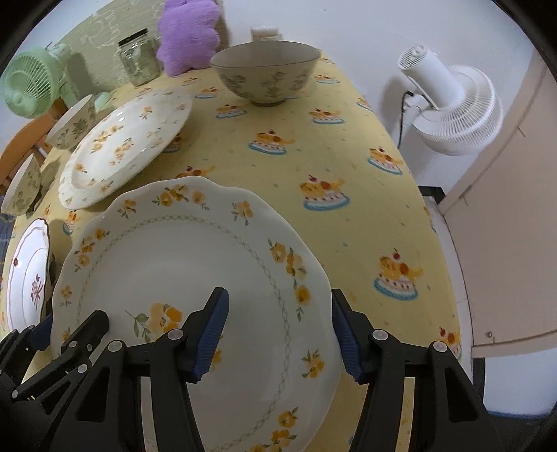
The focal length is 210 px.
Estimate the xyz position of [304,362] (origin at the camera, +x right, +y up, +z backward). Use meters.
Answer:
(0.014, -0.063, -0.095)

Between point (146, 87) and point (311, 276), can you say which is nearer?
point (311, 276)

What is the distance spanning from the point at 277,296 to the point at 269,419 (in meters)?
0.076

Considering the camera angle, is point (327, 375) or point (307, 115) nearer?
point (327, 375)

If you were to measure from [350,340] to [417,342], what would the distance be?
0.086 m

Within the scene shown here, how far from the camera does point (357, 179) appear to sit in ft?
0.566

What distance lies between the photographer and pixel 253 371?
4.21 inches

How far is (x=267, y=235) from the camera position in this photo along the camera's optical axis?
12.5cm

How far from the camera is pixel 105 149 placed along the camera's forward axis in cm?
20.6

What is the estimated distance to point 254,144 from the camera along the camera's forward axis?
0.636ft

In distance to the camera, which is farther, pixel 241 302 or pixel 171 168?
pixel 171 168

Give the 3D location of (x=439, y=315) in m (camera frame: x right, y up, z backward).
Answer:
(0.123, -0.059, -0.120)

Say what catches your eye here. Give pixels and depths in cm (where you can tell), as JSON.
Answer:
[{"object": "red-trimmed plate", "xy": [28, 278]}, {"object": "large round floral plate", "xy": [124, 146], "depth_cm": 20.9}, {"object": "white fan", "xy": [449, 100]}]

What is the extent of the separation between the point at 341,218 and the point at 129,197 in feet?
0.540

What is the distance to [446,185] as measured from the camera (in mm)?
899

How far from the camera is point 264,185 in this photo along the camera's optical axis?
171mm

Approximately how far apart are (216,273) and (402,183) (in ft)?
0.580

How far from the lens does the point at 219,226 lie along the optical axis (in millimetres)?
139
